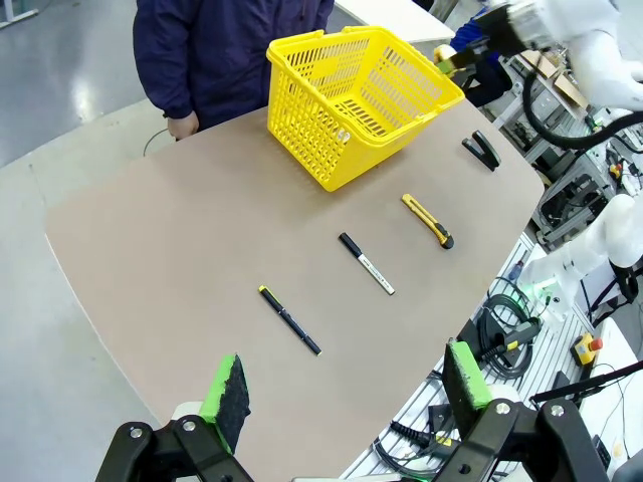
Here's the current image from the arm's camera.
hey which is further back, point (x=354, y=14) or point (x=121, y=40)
point (x=121, y=40)

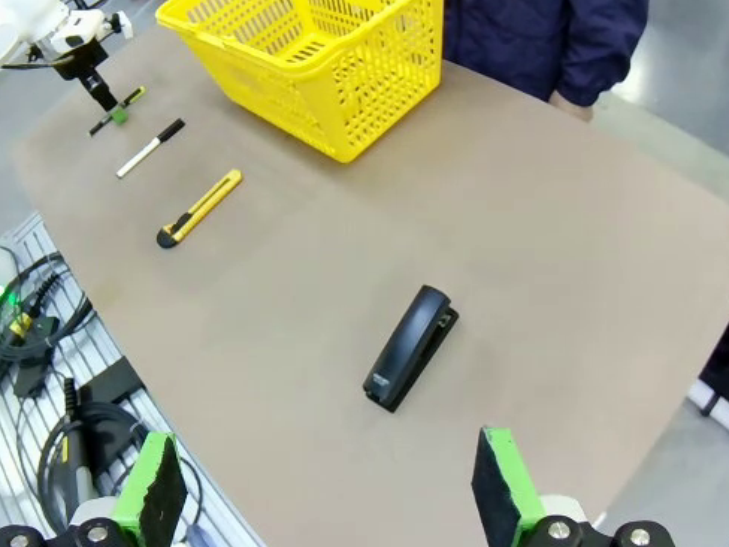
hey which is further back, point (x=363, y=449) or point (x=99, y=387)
point (x=99, y=387)

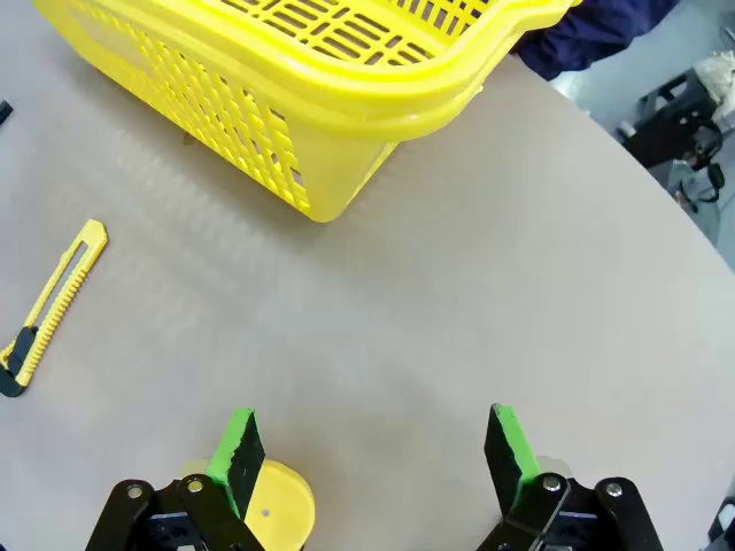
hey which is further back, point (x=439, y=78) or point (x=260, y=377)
point (x=260, y=377)

